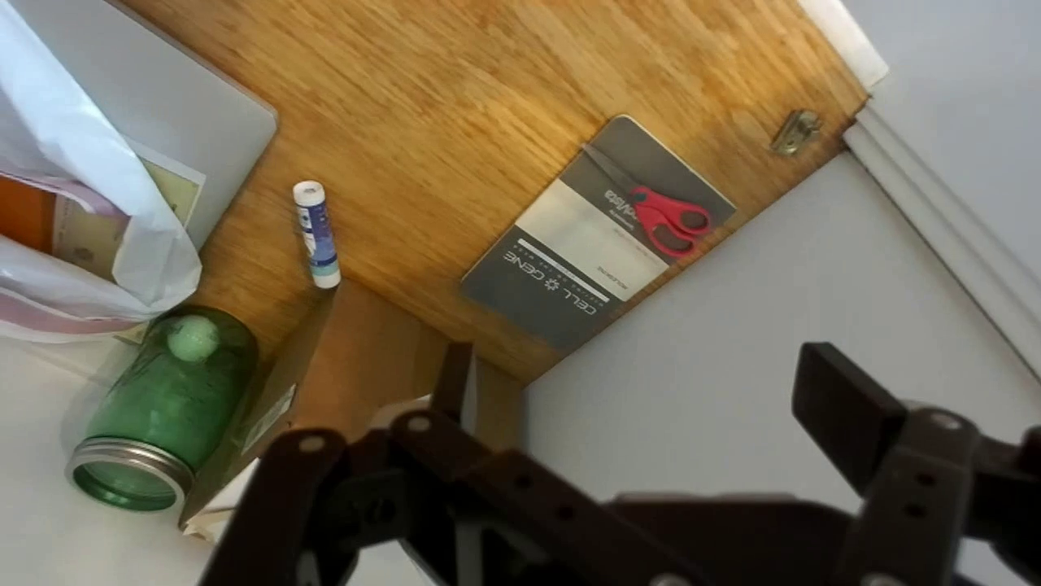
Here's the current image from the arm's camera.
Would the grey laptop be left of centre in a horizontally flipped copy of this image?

no

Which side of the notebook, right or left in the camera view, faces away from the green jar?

right

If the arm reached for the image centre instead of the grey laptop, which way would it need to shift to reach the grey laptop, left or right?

left

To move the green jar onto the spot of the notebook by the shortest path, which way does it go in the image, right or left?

right

